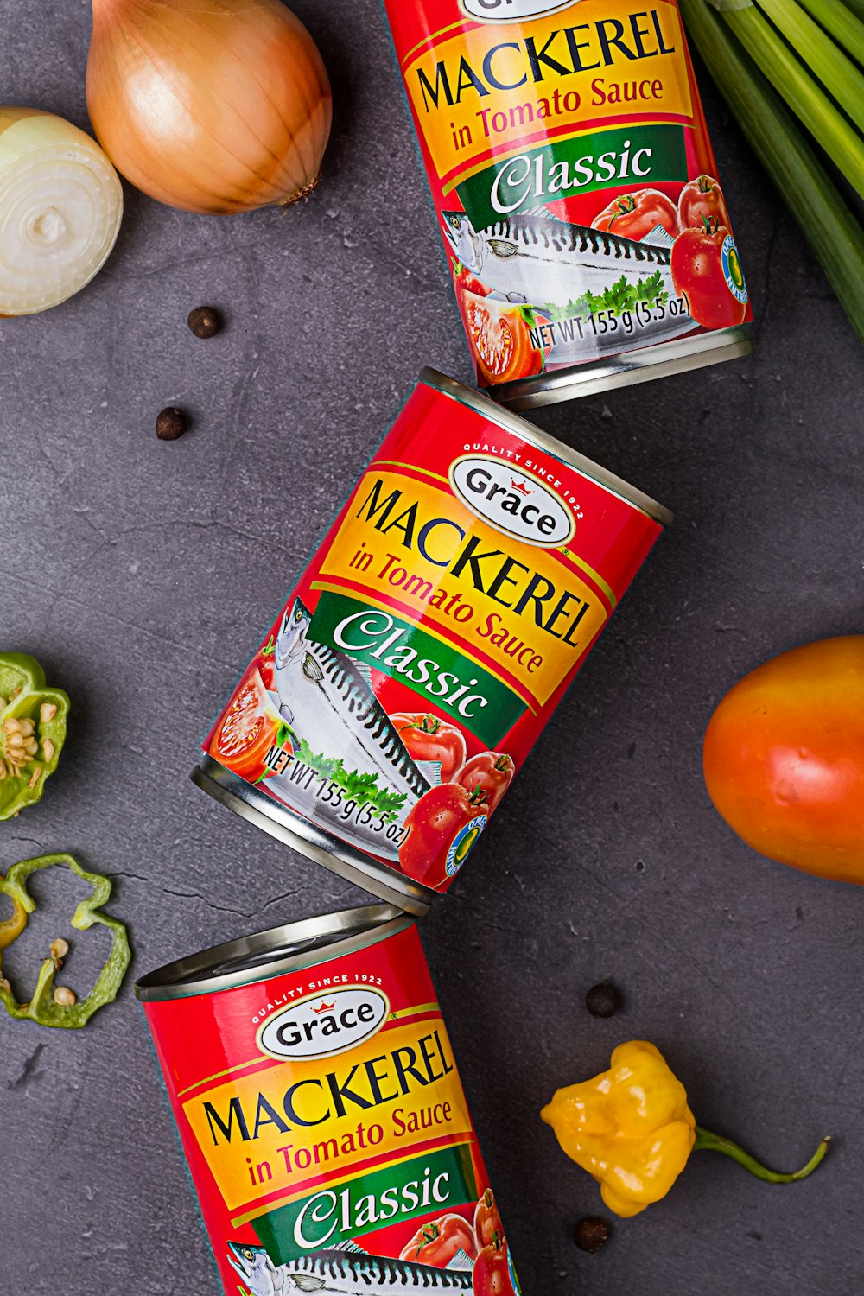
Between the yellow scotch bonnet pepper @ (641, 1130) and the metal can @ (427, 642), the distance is 11.4 cm.
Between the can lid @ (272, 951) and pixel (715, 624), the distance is 11.6 cm.
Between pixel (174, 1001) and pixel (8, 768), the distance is 8.0 cm.
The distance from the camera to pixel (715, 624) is 31.6 cm.
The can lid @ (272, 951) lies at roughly 29.1 cm from the camera.
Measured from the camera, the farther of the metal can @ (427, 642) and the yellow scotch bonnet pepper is the yellow scotch bonnet pepper.
